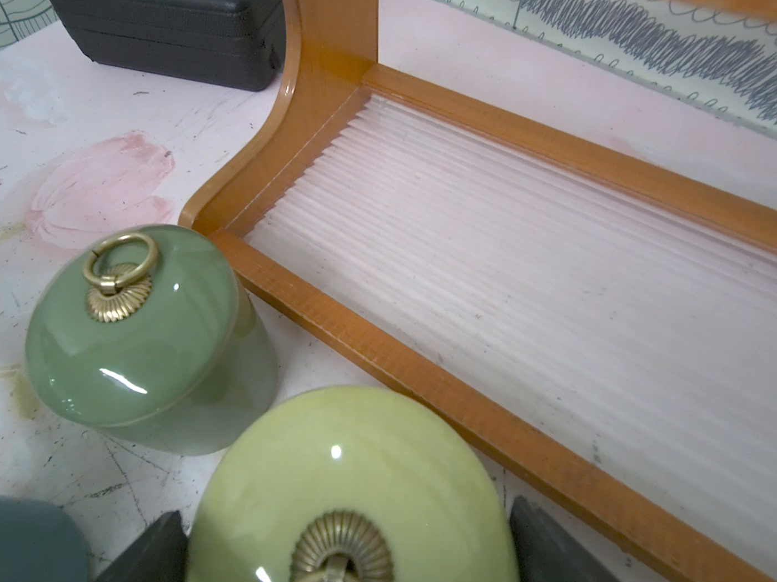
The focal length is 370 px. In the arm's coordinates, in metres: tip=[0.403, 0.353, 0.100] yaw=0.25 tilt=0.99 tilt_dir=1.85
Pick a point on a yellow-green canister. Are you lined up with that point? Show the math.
Yellow-green canister: pixel (354, 470)
Spot straight below the gripper: (347, 528)
Offset right in the picture ~ 0.002 m
Offset up in the picture ~ 0.011 m
Picture right, in the arm's axes = (cos(yaw), sin(yaw)) = (cos(0.25), sin(0.25)) = (0.969, 0.247)
Picture up, in the arm's axes = (-sin(yaw), cos(yaw)) = (-0.247, 0.969)
Move = offset right * picture right + offset up * picture up = 0.002 * (0.969, 0.247) + 0.011 * (-0.247, 0.969) = (-0.001, 0.011) m
Goal = tip + move = (0.403, 0.353) + (-0.001, 0.011) = (0.402, 0.364) m
Length of the move = sqrt((-0.001)**2 + 0.011**2) = 0.011 m
Lined up (within 0.02 m)? 0.011 < 0.02, so yes
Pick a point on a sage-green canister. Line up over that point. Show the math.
Sage-green canister: pixel (140, 336)
Spot straight below the gripper: (347, 528)
Offset right in the picture ~ -0.067 m
Offset up in the picture ~ 0.049 m
Picture right, in the arm's axes = (cos(yaw), sin(yaw)) = (cos(0.25), sin(0.25)) = (0.969, 0.247)
Picture up, in the arm's axes = (-sin(yaw), cos(yaw)) = (-0.247, 0.969)
Move = offset right * picture right + offset up * picture up = -0.067 * (0.969, 0.247) + 0.049 * (-0.247, 0.969) = (-0.077, 0.031) m
Goal = tip + move = (0.403, 0.353) + (-0.077, 0.031) = (0.326, 0.384) m
Length of the move = sqrt((-0.077)**2 + 0.031**2) = 0.083 m
Lined up already (within 0.02 m)? 0.083 >= 0.02, so no
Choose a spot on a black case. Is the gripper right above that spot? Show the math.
Black case: pixel (175, 30)
Spot straight below the gripper: (347, 528)
Offset right in the picture ~ -0.134 m
Offset up in the picture ~ 0.309 m
Picture right, in the arm's axes = (cos(yaw), sin(yaw)) = (cos(0.25), sin(0.25)) = (0.969, 0.247)
Picture up, in the arm's axes = (-sin(yaw), cos(yaw)) = (-0.247, 0.969)
Move = offset right * picture right + offset up * picture up = -0.134 * (0.969, 0.247) + 0.309 * (-0.247, 0.969) = (-0.206, 0.266) m
Goal = tip + move = (0.403, 0.353) + (-0.206, 0.266) = (0.197, 0.619) m
Length of the move = sqrt((-0.206)**2 + 0.266**2) = 0.336 m
Lined up (within 0.02 m)? 0.336 >= 0.02, so no
